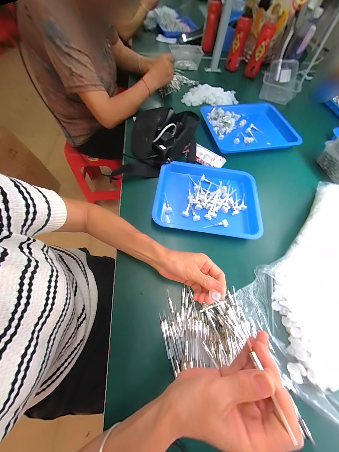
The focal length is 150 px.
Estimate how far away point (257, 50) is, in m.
0.695
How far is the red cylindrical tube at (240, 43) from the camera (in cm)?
73.2
